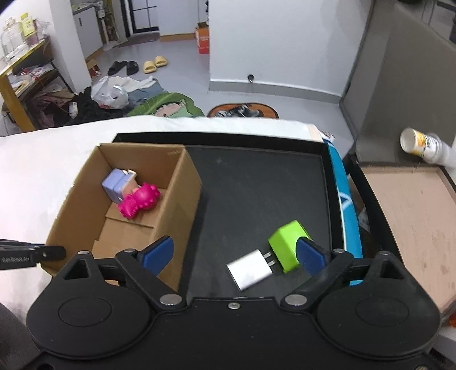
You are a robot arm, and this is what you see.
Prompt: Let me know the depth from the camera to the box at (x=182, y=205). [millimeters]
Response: 250 millimeters.

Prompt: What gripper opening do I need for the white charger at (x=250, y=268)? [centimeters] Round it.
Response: Around 5 centimeters, I'd say.

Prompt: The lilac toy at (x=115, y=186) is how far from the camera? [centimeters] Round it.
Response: It's 29 centimeters away.

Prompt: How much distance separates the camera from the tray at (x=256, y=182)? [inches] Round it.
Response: The camera is 14 inches from the tray at (x=256, y=182).

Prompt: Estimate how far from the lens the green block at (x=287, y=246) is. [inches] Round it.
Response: 10 inches or so.

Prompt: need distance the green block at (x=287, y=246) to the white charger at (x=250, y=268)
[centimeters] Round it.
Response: About 5 centimeters, straight-line.

